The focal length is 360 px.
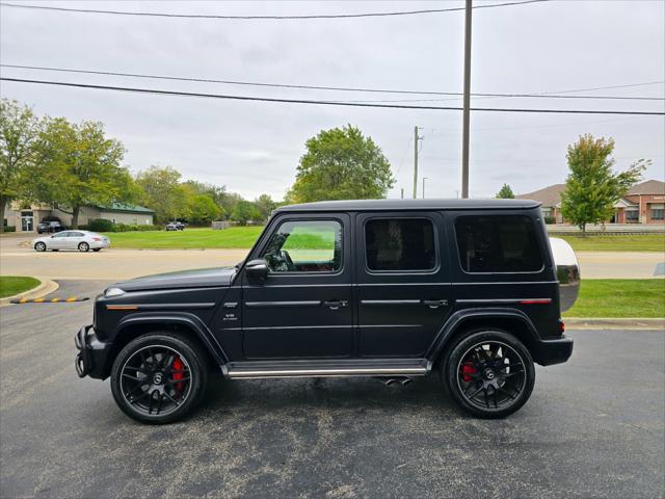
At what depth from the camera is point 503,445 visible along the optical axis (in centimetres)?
284

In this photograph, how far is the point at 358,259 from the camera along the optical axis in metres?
3.23

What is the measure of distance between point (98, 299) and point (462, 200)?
341 centimetres

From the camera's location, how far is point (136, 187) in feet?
190

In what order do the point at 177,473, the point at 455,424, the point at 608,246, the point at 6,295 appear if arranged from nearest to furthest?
the point at 177,473, the point at 455,424, the point at 6,295, the point at 608,246

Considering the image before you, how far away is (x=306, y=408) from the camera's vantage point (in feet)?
11.3

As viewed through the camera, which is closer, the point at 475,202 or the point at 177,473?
the point at 177,473

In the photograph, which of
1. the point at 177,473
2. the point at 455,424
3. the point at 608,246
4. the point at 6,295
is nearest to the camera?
the point at 177,473

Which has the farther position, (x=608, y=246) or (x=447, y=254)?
(x=608, y=246)

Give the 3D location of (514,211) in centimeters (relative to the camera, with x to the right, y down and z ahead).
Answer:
(164, -34, 328)

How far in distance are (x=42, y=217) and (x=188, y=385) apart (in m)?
71.6

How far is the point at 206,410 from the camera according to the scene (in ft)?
11.2

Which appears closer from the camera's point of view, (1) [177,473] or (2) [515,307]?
(1) [177,473]

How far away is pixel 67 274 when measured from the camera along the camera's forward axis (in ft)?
41.7

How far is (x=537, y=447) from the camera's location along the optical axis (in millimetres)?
2822

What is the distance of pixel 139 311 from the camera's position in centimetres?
316

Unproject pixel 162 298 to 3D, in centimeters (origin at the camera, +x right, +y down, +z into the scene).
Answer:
(-149, 43, 319)

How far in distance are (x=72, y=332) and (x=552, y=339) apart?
6864mm

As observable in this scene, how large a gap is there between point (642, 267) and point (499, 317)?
1466cm

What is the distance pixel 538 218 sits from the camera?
3311 mm

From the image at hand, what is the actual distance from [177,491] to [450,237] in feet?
9.23

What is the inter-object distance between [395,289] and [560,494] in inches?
68.8

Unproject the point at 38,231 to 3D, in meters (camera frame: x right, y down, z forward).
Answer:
(-37.10, -2.30, 46.00)
